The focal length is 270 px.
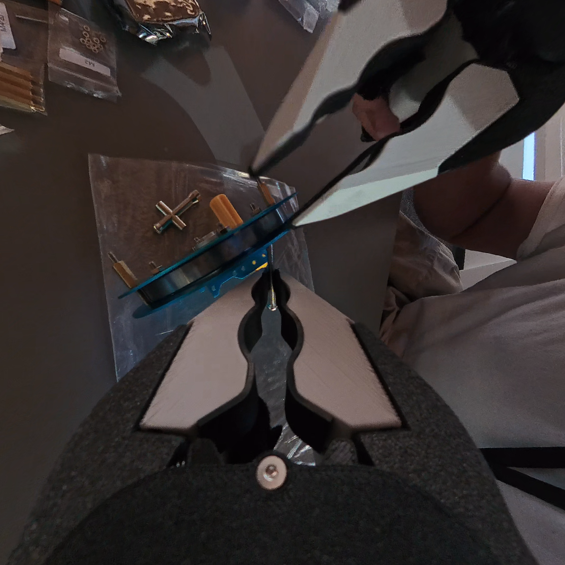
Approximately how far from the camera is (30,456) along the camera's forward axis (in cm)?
15.5

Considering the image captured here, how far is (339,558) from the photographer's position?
0.039m

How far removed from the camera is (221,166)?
24.7cm

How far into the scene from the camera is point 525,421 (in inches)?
10.26

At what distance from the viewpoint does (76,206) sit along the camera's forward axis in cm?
19.0

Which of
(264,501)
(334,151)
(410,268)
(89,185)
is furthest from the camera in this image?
(410,268)

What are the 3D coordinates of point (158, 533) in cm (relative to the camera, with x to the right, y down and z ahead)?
(-2.0, 4.1, 4.1)

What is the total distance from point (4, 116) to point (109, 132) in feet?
0.194

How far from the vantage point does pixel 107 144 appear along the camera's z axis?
0.206 m

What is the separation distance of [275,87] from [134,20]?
0.130 meters

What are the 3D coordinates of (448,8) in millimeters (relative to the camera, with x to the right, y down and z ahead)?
(61, -101, 108)

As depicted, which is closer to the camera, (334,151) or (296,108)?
(296,108)

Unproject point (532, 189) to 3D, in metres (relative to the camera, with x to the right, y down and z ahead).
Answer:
(0.291, -0.107, 0.332)

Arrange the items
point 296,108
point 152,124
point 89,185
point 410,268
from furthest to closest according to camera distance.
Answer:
point 410,268 > point 152,124 > point 89,185 > point 296,108

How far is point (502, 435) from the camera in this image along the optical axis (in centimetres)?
26.8

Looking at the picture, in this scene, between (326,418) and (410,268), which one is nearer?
(326,418)

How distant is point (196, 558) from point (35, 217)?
0.221 meters

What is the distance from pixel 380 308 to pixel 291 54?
0.295 meters

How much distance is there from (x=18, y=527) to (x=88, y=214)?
0.646 ft

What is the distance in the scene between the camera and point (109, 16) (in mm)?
224

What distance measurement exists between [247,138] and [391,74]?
0.532 feet

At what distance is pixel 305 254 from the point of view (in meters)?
0.274
